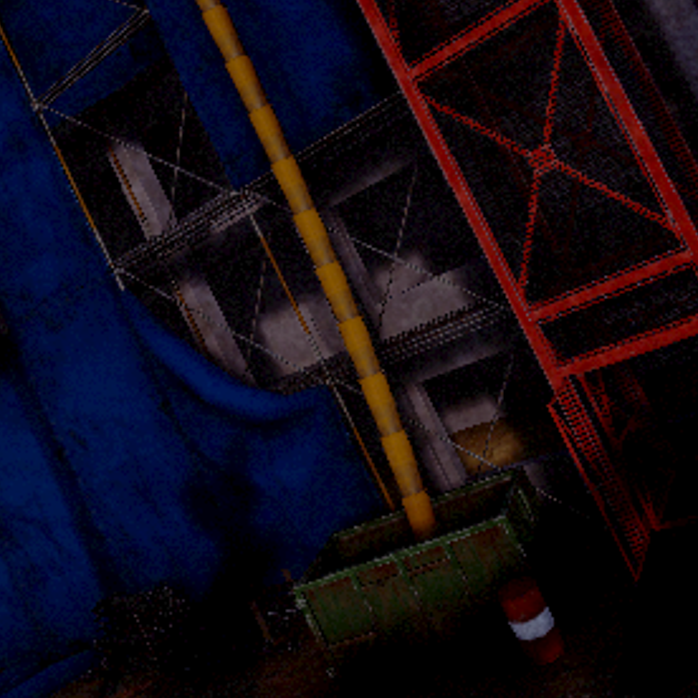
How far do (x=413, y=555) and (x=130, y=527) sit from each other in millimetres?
9443

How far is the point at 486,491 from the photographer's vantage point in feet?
45.0

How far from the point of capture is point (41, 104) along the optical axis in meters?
17.0

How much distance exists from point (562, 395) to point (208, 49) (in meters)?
8.80

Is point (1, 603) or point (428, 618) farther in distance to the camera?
point (1, 603)

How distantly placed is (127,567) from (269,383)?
637cm

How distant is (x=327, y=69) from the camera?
1341cm

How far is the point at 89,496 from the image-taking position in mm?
20087

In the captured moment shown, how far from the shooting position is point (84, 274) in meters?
17.9

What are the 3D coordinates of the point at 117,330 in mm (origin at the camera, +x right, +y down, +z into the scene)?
(-5137, -509, 17906)

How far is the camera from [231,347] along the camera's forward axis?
19.3 metres

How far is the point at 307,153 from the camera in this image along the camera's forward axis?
14832mm

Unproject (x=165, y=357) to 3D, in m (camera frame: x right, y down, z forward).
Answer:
(-3.79, 0.09, 16.76)

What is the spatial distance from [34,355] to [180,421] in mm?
4610

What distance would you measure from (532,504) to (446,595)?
6.40 feet

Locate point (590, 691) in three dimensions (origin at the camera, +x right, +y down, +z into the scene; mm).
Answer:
(2819, 3925, 10343)

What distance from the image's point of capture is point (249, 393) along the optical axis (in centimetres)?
1602

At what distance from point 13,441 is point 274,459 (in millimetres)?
8291

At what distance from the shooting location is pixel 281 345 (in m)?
23.4

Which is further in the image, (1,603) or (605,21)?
(1,603)
